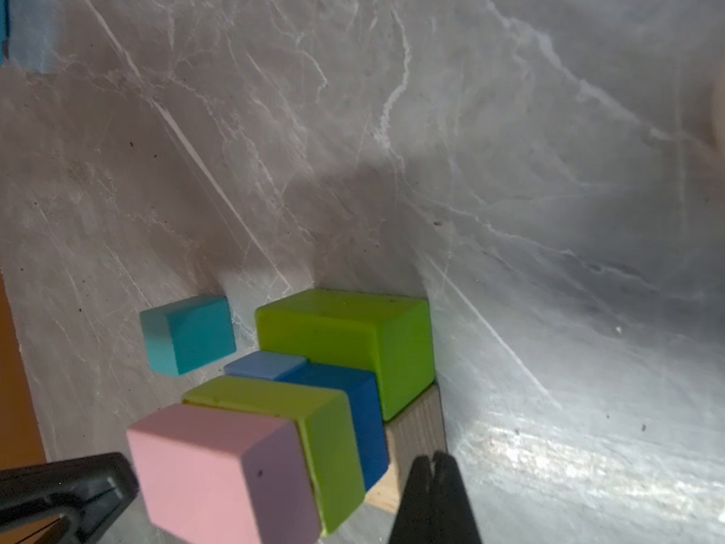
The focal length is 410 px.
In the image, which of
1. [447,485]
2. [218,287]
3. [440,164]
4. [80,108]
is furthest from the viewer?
[80,108]

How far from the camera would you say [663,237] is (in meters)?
0.092

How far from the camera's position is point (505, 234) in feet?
0.399

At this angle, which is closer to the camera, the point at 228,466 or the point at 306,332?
the point at 228,466

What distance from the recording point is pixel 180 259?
0.858 feet

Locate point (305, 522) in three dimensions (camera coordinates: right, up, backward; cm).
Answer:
(-1.2, -5.7, -10.8)

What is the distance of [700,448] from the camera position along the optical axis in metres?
0.097

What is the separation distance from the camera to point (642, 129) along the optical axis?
9.0 cm

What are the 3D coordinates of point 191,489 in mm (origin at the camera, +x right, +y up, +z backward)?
(-41, -50, -115)

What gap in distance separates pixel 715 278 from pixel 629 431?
47 millimetres

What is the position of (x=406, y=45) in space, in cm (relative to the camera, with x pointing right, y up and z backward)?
(1.5, 7.1, -13.1)

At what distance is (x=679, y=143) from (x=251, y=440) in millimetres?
121

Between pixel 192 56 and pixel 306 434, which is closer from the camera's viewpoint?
pixel 306 434

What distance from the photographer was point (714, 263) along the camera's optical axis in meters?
0.086

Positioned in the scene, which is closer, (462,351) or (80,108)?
(462,351)

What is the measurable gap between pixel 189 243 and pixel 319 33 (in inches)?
5.58

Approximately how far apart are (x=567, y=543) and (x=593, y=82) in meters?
0.134

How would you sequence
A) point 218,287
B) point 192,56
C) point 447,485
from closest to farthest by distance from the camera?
point 447,485 → point 192,56 → point 218,287

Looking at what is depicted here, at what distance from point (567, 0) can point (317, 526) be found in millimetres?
142

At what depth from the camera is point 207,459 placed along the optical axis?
0.347 ft

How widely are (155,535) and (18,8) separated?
0.399 meters

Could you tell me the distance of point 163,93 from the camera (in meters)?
0.237

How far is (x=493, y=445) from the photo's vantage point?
0.461ft
